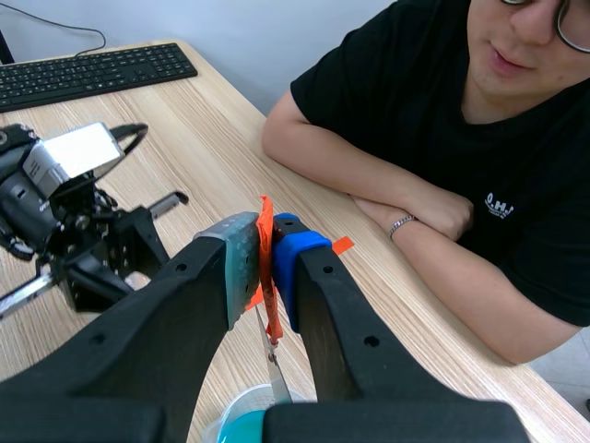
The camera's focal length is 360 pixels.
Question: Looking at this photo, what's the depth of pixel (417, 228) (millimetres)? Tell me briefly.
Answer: From the viewpoint of this photo, pixel (417, 228) is 528mm away.

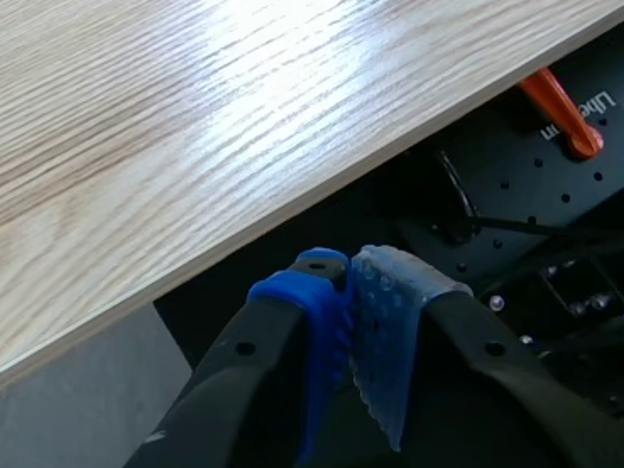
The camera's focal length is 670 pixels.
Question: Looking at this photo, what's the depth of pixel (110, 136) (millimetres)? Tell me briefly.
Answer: From the viewpoint of this photo, pixel (110, 136) is 200mm away.

